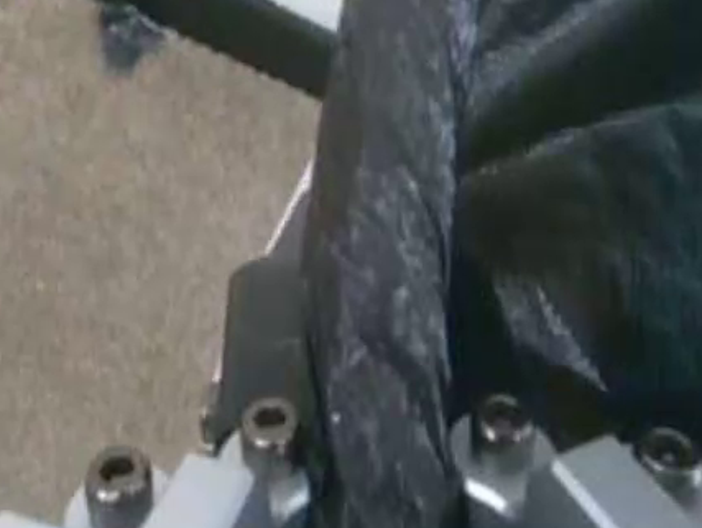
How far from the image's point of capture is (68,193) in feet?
1.614

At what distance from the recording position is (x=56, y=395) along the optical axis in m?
0.457

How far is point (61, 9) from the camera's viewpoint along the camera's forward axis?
20.59 inches

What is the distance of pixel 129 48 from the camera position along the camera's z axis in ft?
1.774

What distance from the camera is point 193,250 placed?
530 mm

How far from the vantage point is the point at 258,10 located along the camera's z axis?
0.560m

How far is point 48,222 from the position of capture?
1.577ft

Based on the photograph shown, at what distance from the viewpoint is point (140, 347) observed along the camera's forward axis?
1.617 feet

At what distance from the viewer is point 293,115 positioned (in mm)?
604
